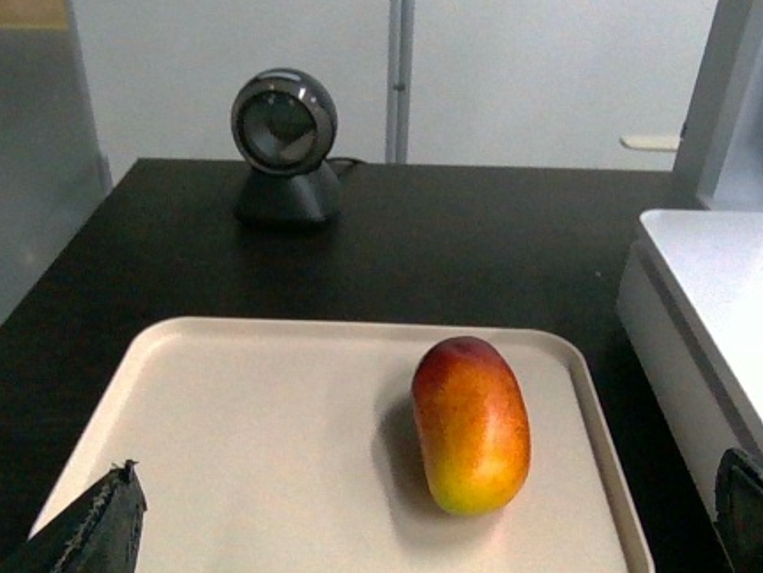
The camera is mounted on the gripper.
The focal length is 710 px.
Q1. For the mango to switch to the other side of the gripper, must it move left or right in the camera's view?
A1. left

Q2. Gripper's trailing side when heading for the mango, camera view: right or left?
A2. left

